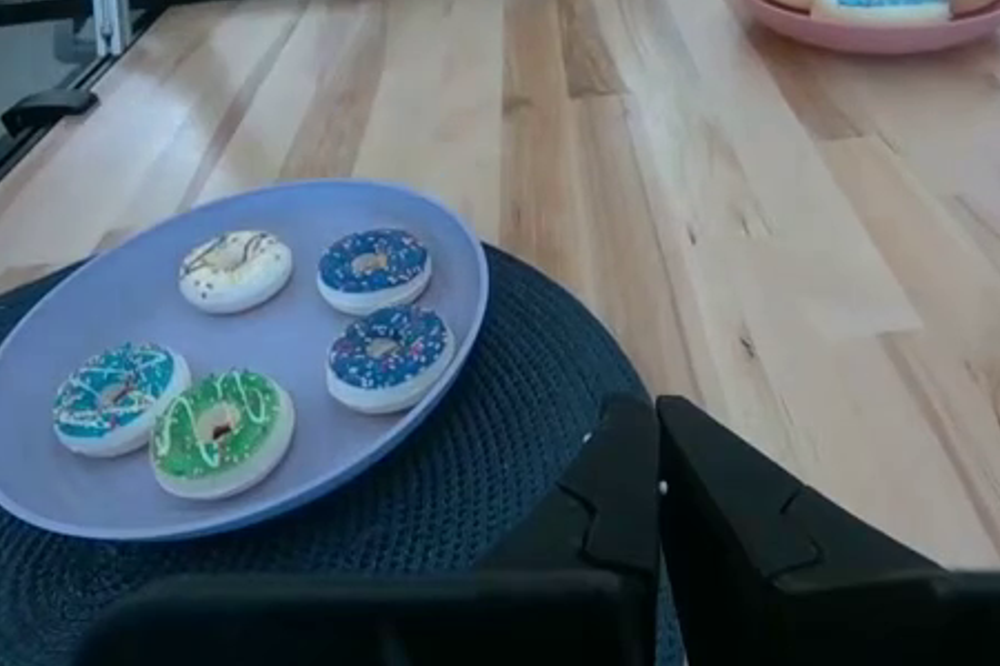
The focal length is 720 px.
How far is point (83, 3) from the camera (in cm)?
65.5
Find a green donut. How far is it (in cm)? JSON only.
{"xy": [223, 427], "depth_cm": 25.2}
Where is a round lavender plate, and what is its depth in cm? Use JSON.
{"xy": [85, 496], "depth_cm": 24.3}
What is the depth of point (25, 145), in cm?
48.2
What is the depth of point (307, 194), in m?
0.359
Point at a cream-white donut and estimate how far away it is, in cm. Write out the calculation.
Pixel: (234, 271)
Edges: (181, 271), (290, 271)
Apparent size = 290 − 181 = 109 px
True size ≈ 4.7 cm
Distance = focal length × true size ÷ apparent size = 720 × 4.7 ÷ 109 = 31.0 cm
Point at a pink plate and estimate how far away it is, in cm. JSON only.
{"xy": [852, 38], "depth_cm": 45.3}
